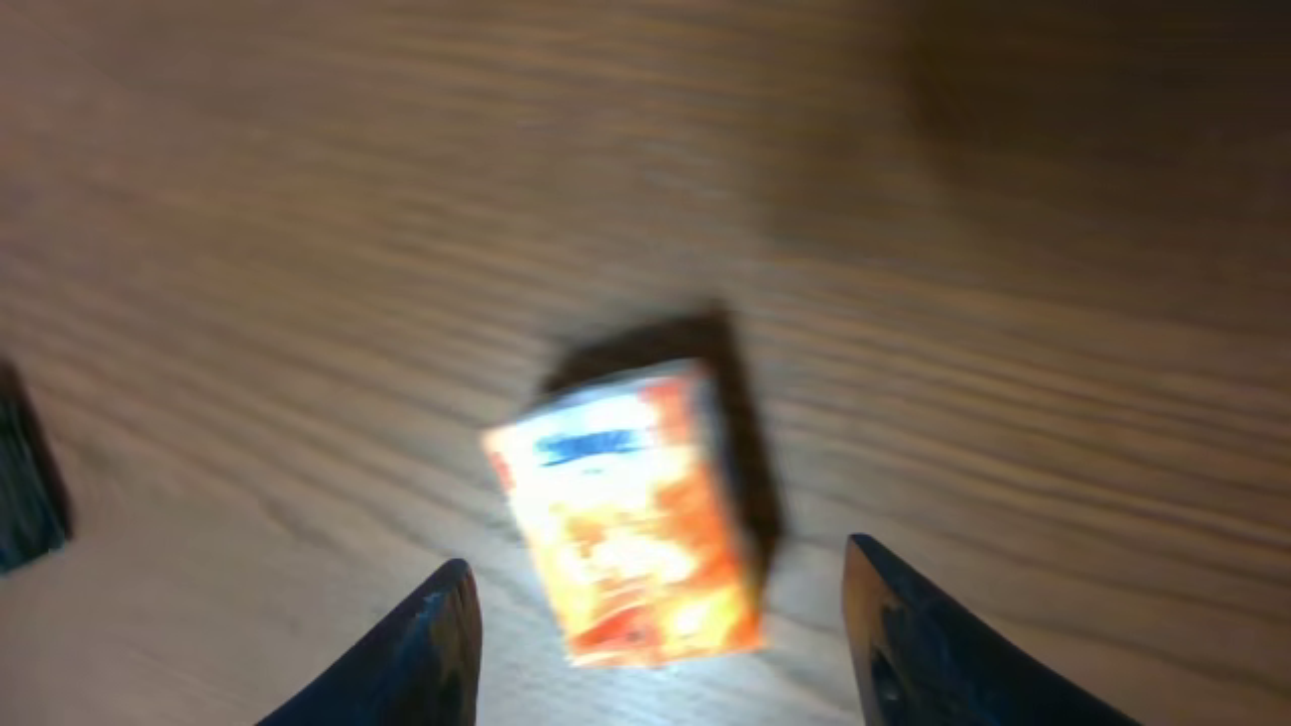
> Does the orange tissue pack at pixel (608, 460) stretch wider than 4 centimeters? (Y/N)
Y
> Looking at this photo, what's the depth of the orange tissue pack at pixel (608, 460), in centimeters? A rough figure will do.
15 centimeters
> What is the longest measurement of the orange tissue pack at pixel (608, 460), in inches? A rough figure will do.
3 inches
